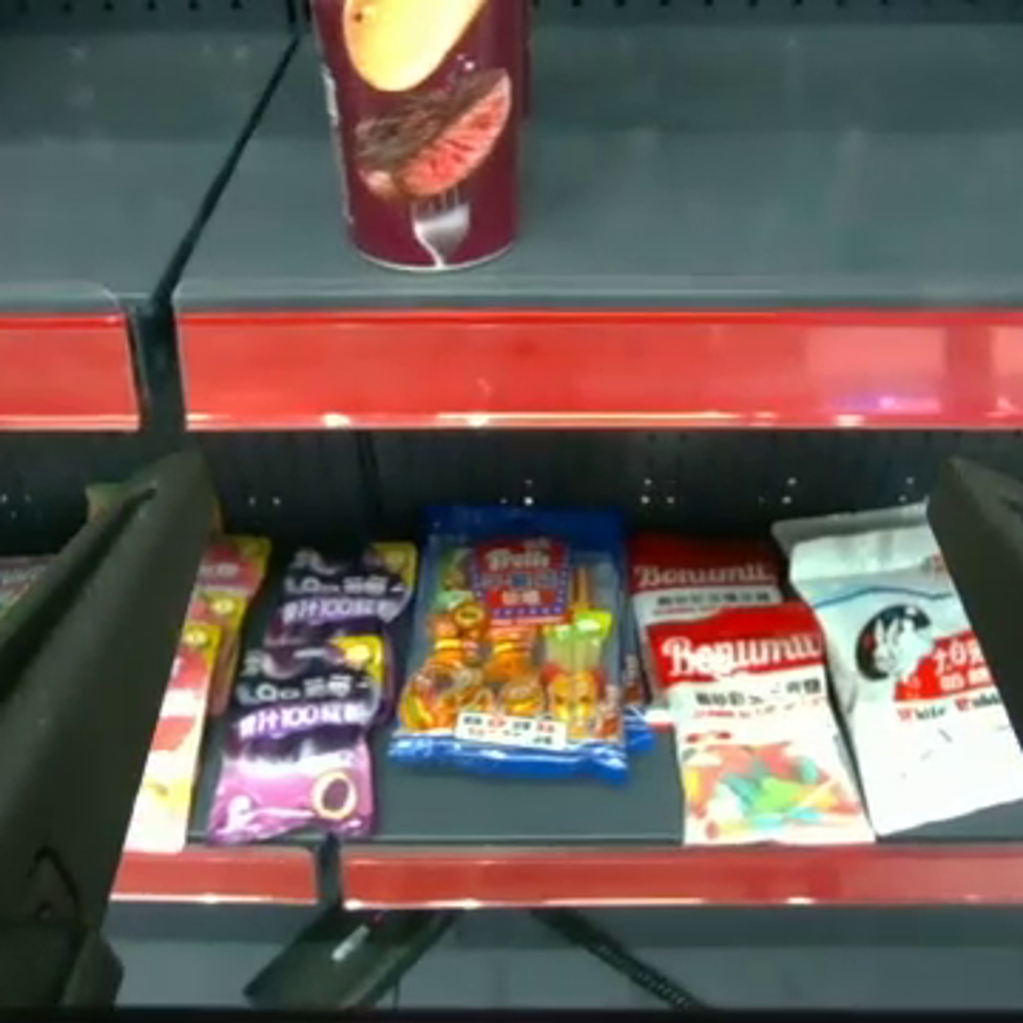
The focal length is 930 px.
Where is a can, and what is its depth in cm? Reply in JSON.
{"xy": [424, 58], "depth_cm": 28.3}
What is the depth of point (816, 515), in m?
0.794
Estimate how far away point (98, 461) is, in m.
0.780
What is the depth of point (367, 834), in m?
0.609
